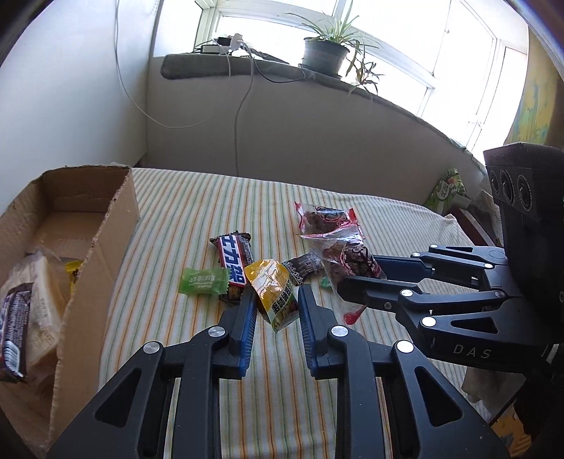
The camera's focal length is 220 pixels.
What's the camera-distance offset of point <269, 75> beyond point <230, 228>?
23.3 cm

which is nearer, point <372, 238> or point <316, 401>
Point <316, 401>

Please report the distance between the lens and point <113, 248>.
14.2 cm

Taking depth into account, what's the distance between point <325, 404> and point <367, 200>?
32.0 cm

